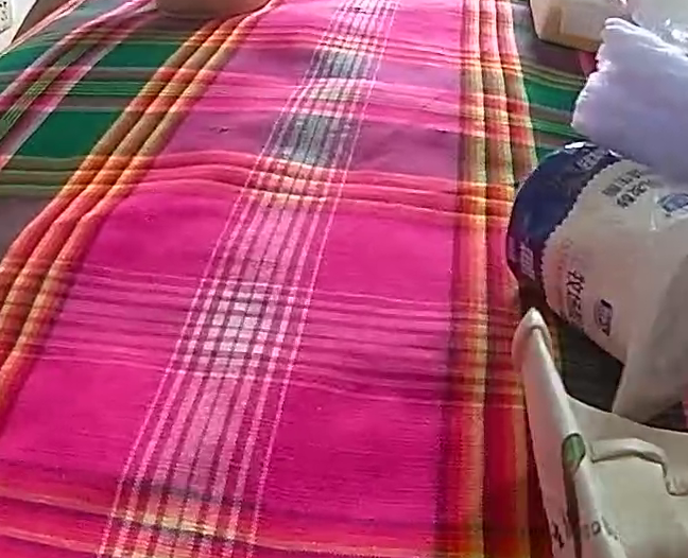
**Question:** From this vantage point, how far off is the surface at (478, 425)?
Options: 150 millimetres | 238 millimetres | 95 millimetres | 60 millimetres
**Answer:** 150 millimetres

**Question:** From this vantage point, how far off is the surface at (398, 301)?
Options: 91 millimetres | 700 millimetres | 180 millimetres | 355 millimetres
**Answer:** 180 millimetres

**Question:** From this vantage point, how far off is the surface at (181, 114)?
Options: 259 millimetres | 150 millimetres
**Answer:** 259 millimetres

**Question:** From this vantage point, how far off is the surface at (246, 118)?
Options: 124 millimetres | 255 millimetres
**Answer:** 255 millimetres

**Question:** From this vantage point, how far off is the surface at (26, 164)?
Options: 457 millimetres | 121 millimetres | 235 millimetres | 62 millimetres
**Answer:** 235 millimetres

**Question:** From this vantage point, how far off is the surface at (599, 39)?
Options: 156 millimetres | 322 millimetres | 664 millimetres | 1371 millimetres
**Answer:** 322 millimetres

